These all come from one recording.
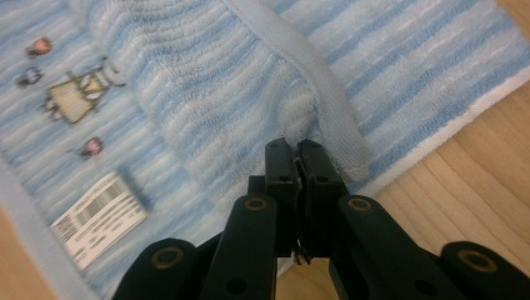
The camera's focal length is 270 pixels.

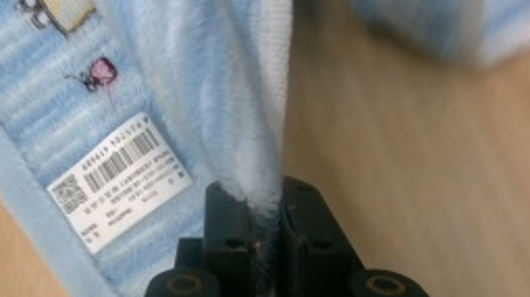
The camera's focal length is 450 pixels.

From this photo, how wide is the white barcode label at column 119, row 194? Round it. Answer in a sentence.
Side to side, the width of the white barcode label at column 119, row 194 is about 3 centimeters.

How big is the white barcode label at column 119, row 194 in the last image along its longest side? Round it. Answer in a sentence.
Measured along its longest side, the white barcode label at column 119, row 194 in the last image is about 4 centimeters.

